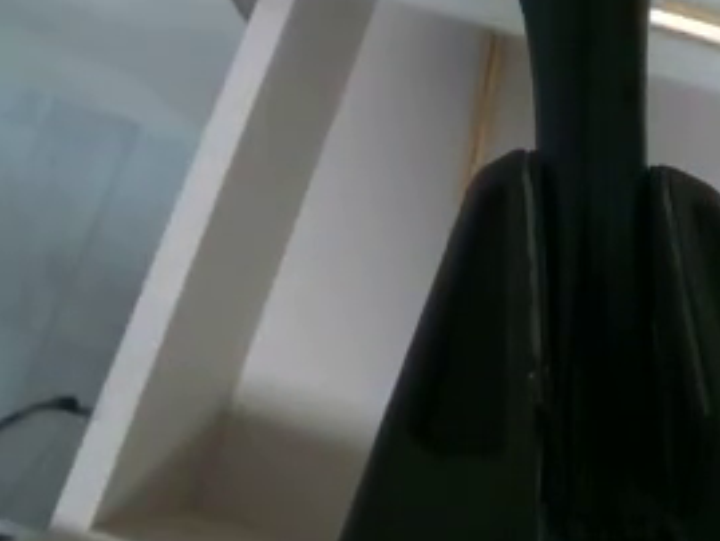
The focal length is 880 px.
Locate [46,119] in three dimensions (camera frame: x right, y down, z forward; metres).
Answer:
(-0.336, -0.169, 1.028)

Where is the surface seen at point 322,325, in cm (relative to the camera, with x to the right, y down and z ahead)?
(-2.1, 3.4, 56.6)

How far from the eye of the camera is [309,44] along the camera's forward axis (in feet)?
1.609

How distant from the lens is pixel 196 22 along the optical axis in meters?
0.502

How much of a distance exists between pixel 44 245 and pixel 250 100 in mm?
633

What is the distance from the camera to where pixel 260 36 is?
449 mm

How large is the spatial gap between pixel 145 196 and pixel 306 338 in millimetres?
486

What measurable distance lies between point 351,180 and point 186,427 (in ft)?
0.596

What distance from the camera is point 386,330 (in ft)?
1.840

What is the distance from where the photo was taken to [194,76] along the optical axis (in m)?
0.615

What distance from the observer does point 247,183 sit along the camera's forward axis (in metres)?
0.472

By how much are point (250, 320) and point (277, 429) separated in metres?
0.070

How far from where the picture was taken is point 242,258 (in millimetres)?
504

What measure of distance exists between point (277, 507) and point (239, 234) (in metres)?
0.176

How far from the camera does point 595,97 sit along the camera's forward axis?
11.7cm

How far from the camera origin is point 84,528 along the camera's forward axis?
0.426m

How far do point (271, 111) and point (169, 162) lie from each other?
21.62 inches

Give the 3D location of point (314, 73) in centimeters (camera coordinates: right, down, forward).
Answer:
(-2.5, -11.5, 51.6)
